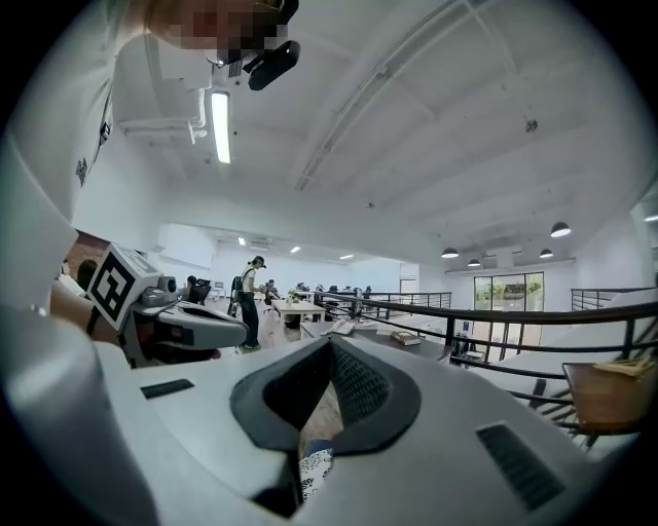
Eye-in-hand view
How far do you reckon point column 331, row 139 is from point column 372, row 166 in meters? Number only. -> 1.21
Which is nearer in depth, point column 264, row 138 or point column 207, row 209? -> point column 264, row 138
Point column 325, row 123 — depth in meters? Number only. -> 1.84
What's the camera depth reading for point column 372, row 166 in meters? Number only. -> 2.91
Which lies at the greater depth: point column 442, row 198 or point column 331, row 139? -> point column 442, row 198
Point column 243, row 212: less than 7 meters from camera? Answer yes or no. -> yes
